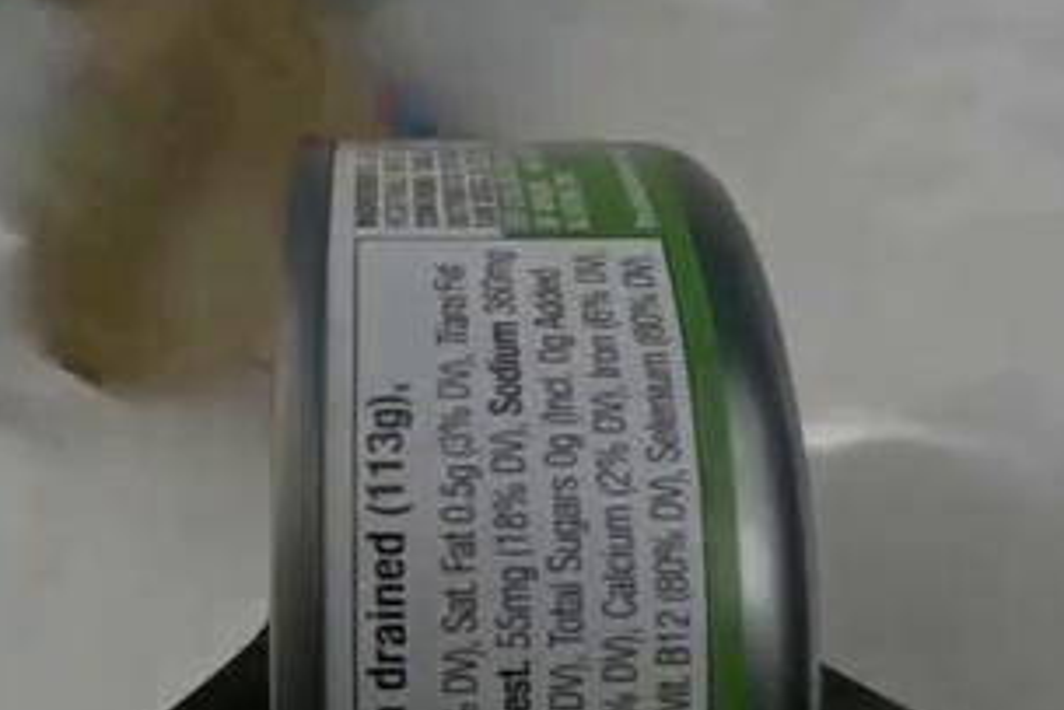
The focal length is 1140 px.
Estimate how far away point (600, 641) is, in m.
0.070
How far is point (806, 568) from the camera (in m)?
0.073
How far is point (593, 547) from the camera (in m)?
0.071
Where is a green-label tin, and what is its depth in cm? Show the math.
Position in the image: (540, 515)
Endpoints: (274, 606), (806, 606)
Size in the image = 806 - 274 = 532 px
Physical size ≈ 3.4 cm
Depth = focal length × physical size / size in the image = 1140 × 3.4 / 532 = 7.3 cm
